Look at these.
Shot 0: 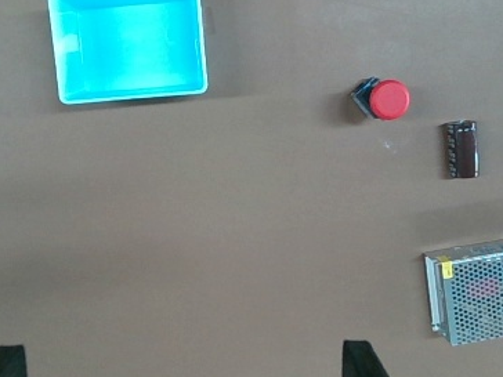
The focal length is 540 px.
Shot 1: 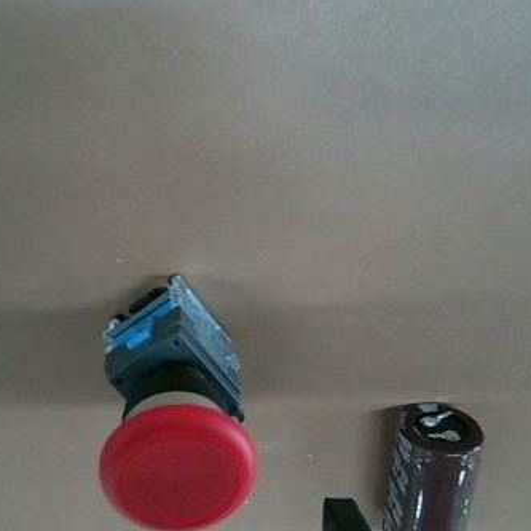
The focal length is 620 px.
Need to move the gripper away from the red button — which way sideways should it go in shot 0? left
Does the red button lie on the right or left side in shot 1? left
